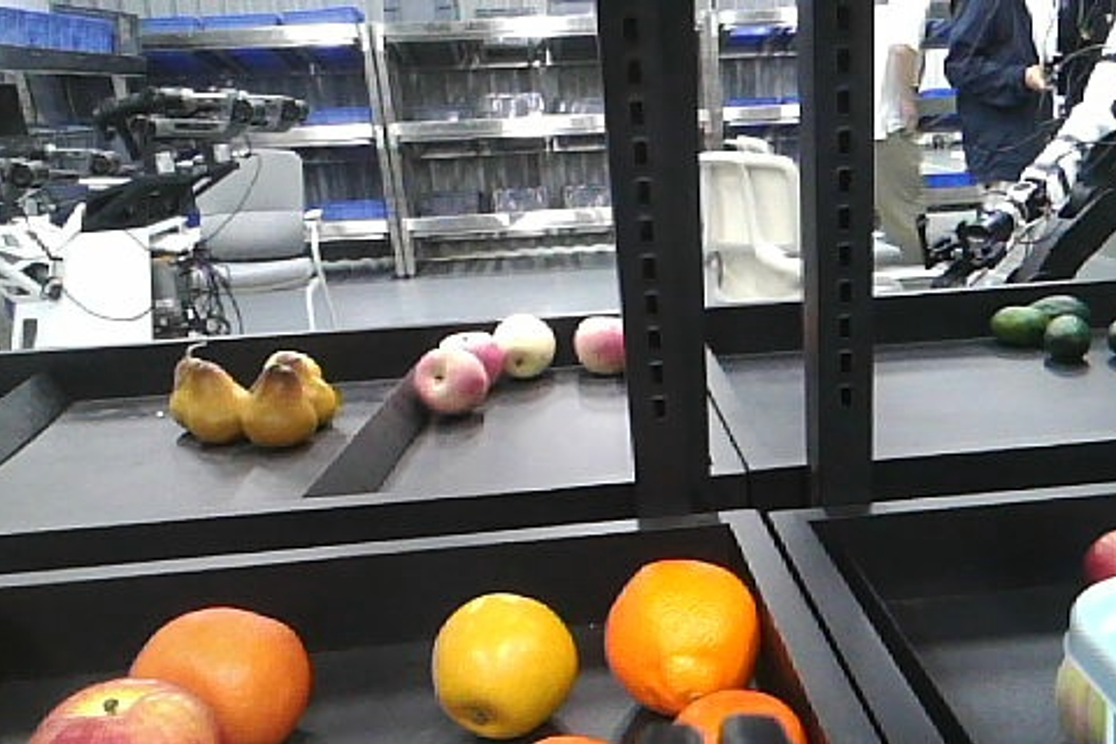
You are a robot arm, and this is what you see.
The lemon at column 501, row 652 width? My estimate is 83 mm.
